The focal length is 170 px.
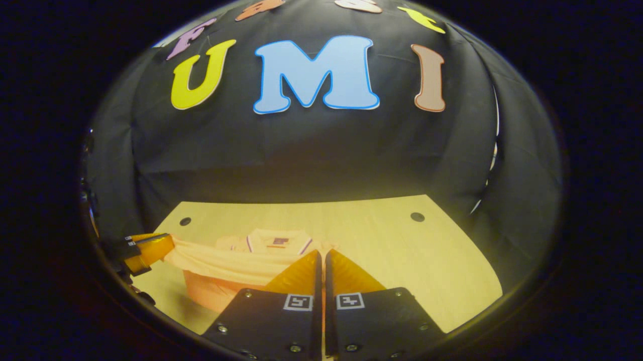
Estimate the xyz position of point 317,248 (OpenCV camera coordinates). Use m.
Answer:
(-0.011, 0.175, 0.358)

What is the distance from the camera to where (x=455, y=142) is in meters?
0.427

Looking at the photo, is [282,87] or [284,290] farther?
[282,87]

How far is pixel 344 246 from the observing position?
1.228ft

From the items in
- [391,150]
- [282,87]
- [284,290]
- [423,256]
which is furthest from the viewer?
[391,150]

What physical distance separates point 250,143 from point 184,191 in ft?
1.303

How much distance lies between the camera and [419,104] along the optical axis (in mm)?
367

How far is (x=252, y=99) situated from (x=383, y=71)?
0.382 meters

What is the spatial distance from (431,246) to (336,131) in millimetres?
454

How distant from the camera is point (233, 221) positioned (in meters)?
0.442

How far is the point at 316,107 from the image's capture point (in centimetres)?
38.1

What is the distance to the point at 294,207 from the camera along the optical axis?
0.523 meters

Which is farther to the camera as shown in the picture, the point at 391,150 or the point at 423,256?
the point at 391,150

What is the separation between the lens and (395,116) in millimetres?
394

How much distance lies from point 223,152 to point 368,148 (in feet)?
1.464

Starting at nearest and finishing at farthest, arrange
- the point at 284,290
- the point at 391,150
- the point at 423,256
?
the point at 284,290, the point at 423,256, the point at 391,150

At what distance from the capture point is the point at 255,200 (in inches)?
20.75

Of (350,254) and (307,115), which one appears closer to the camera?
(350,254)

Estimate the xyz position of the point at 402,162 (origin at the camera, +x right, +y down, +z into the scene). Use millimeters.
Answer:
(266, -86, 483)

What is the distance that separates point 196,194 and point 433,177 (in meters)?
0.943

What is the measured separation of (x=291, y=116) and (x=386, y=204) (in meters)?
0.446

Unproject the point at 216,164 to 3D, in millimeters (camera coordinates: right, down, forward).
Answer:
(-346, -77, 441)

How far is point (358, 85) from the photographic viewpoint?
34.6 centimetres
